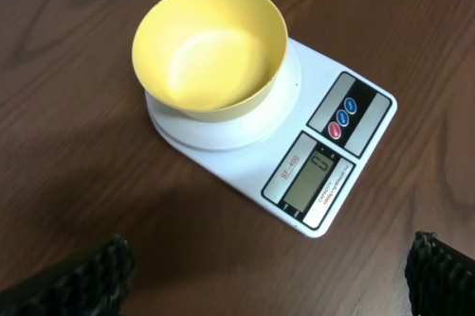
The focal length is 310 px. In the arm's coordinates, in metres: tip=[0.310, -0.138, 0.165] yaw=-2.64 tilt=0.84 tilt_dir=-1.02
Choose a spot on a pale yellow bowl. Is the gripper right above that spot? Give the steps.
Pale yellow bowl: pixel (210, 41)
Going straight down, the gripper lands at: (283, 264)
Error right in the picture ≈ -0.064 m
Error up in the picture ≈ 0.188 m
Picture right, in the arm's axes = (cos(yaw), sin(yaw)) = (cos(-2.64), sin(-2.64)) = (-0.877, -0.481)
Picture up, in the arm's axes = (-sin(yaw), cos(yaw)) = (0.481, -0.877)
Move = error right × picture right + error up × picture up = -0.064 × (-0.877, -0.481) + 0.188 × (0.481, -0.877) = (0.147, -0.134) m
New position = tip + move = (0.310, -0.138) + (0.147, -0.134) = (0.457, -0.272) m
Distance to move = √(0.147² + (-0.134)²) = 0.199 m
Lined up (within 0.02 m)? 0.199 ≥ 0.02, so no
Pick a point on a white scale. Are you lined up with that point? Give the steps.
White scale: pixel (287, 153)
Going straight down, the gripper lands at: (283, 264)
Error right in the picture ≈ 0.005 m
Error up in the picture ≈ 0.088 m
Picture right, in the arm's axes = (cos(yaw), sin(yaw)) = (cos(-2.64), sin(-2.64)) = (-0.877, -0.481)
Picture up, in the arm's axes = (-sin(yaw), cos(yaw)) = (0.481, -0.877)
Move = error right × picture right + error up × picture up = 0.005 × (-0.877, -0.481) + 0.088 × (0.481, -0.877) = (0.038, -0.080) m
New position = tip + move = (0.310, -0.138) + (0.038, -0.080) = (0.348, -0.218) m
Distance to move = √(0.038² + (-0.080)²) = 0.089 m
Lined up (within 0.02 m)? 0.089 ≥ 0.02, so no
